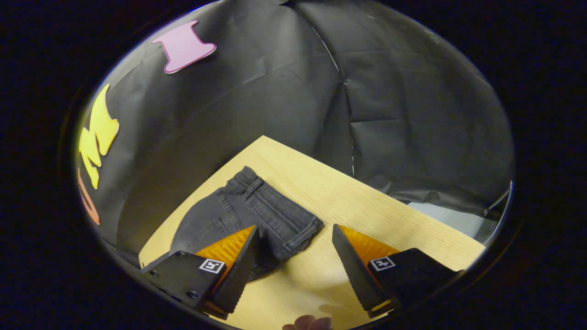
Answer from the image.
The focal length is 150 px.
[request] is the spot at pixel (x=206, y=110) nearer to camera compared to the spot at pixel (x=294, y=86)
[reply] yes
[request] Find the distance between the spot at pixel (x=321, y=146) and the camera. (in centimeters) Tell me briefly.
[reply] The spot at pixel (x=321, y=146) sits about 51.7 cm away.
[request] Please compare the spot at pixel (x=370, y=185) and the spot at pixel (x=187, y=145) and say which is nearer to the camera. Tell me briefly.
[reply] The spot at pixel (x=187, y=145) is in front.
